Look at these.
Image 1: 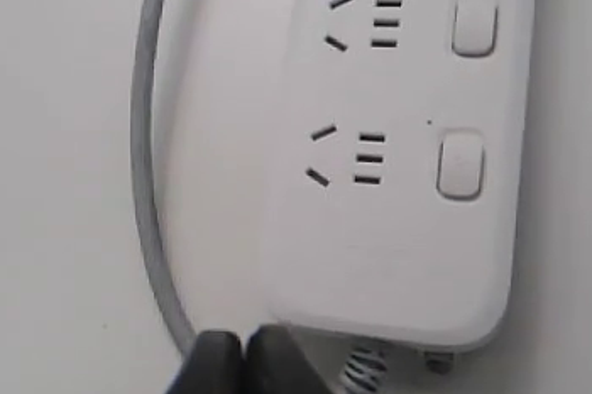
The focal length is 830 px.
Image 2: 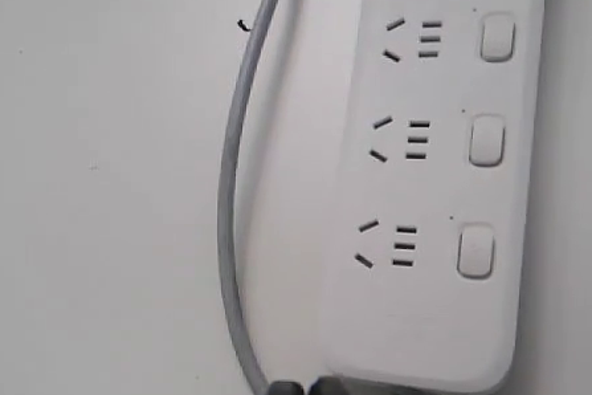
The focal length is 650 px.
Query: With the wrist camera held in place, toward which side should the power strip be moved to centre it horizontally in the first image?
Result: left
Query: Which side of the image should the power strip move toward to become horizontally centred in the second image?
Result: left
